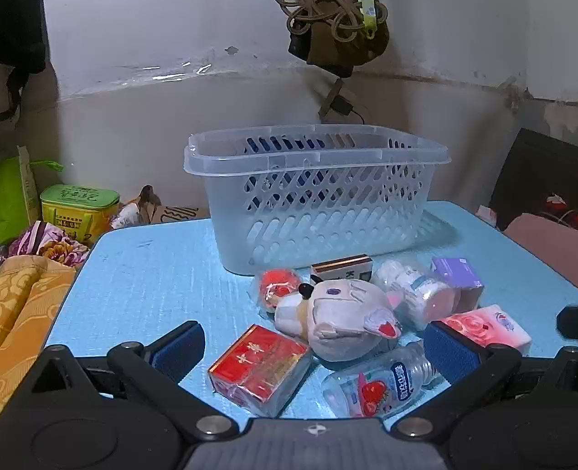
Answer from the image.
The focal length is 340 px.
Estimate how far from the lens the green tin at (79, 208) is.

about 91.0 centimetres

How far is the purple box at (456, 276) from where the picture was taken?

about 27.3 centimetres

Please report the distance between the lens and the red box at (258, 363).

about 21.0 centimetres

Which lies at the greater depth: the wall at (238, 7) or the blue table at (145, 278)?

the wall

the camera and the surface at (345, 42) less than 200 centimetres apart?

yes

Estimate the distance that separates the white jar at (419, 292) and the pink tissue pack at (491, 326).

about 6.7 centimetres

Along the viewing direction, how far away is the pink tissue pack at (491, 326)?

about 22.3 centimetres

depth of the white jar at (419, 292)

about 24.6 centimetres

